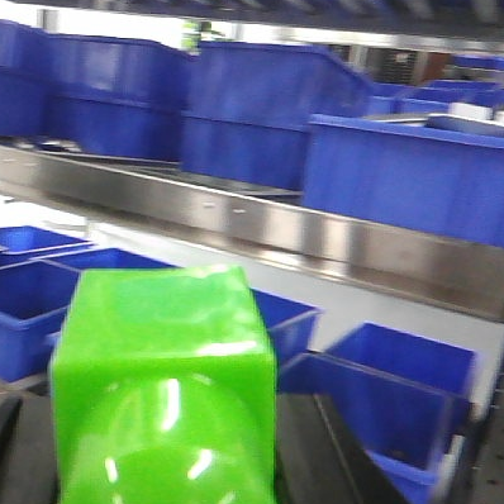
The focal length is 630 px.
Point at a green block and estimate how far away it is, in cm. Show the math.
Location: (146, 351)
Edge pixels: (55, 432), (275, 428)
Apparent span = √((275 - 55)² + (432 - 428)²) = 220 px
True span ≈ 3.1 cm
Depth = focal length × true span / apparent span = 630 × 3.1 / 220 = 8.9 cm
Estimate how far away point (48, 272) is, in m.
1.894
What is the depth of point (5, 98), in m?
1.583
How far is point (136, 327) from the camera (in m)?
0.097
